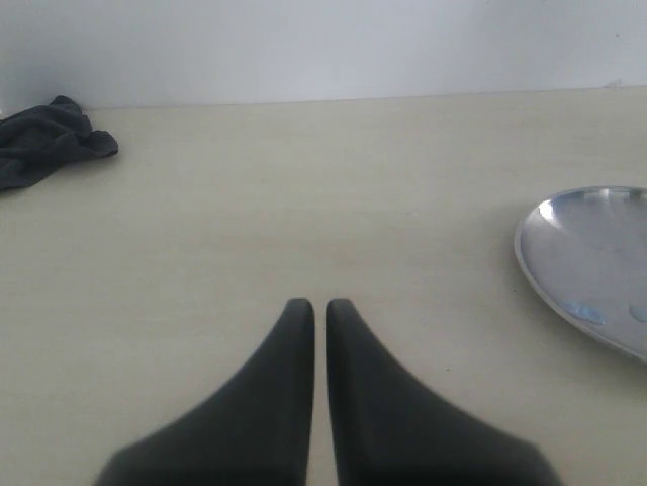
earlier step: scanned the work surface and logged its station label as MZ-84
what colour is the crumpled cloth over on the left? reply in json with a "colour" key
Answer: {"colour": "dark grey"}
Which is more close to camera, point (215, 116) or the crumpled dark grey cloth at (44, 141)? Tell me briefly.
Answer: The nearer one is the crumpled dark grey cloth at (44, 141).
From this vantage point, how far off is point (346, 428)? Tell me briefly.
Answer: Close to 6.3 cm.
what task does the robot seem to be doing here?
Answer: it's hard to tell, but the gripper is over a table with a cloth and a metal plate, so it may be about to handle one of them.
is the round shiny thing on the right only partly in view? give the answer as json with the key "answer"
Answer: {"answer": "yes"}
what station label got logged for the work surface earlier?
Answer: it was MZ-84
